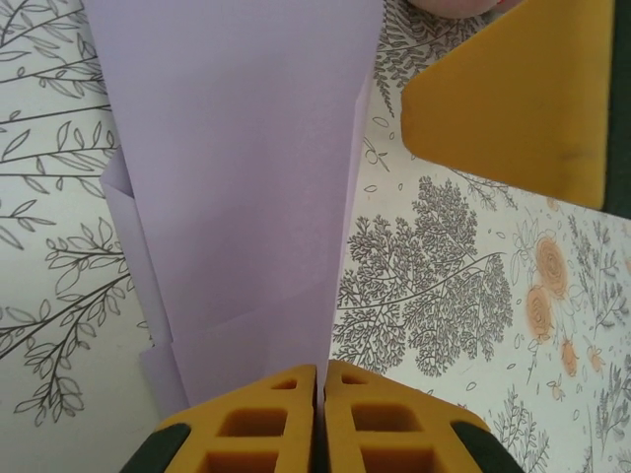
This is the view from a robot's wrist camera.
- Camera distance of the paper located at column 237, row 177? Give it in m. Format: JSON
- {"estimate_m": 0.11}
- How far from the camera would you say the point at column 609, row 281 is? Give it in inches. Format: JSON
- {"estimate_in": 12}
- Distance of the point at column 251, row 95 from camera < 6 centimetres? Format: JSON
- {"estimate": false}
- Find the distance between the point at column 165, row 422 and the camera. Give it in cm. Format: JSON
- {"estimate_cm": 7}
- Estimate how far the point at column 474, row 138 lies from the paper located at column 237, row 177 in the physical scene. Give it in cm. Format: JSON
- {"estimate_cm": 7}
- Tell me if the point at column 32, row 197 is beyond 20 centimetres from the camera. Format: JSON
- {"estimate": false}
